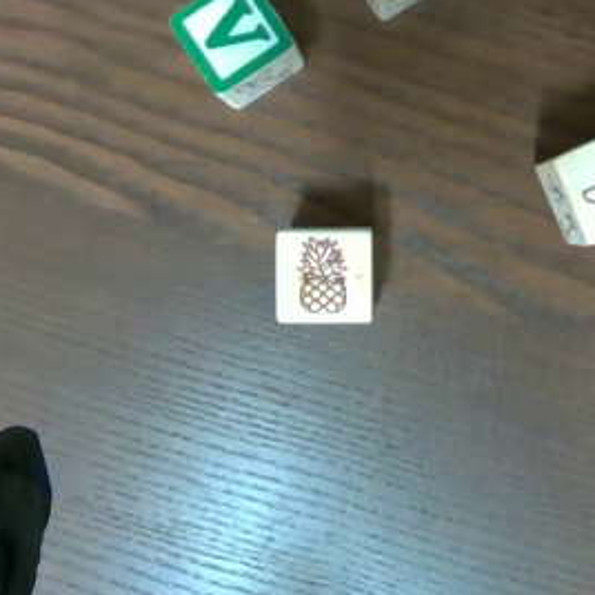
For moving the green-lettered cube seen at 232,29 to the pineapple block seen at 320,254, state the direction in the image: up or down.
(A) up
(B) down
(B) down
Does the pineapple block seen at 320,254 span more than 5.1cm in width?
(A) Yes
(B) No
(B) No
